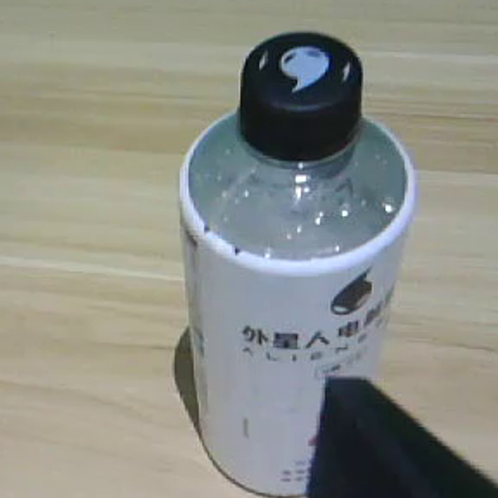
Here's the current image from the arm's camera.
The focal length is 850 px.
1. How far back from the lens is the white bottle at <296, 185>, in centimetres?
21.6 cm
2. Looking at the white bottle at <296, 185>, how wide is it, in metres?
0.058 m
